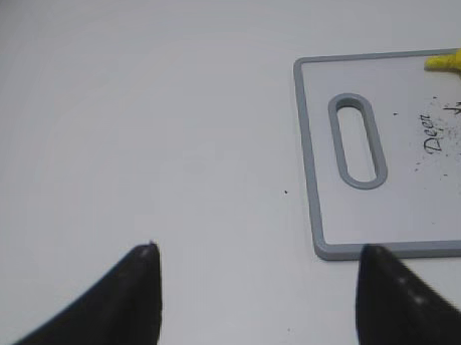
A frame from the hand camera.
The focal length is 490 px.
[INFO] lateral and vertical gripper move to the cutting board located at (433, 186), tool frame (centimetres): right 14.3, down 9.2
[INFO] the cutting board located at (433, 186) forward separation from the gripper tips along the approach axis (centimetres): 26.2
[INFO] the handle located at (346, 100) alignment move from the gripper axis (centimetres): right 8.6, down 4.5
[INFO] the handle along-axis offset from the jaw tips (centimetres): 35.1
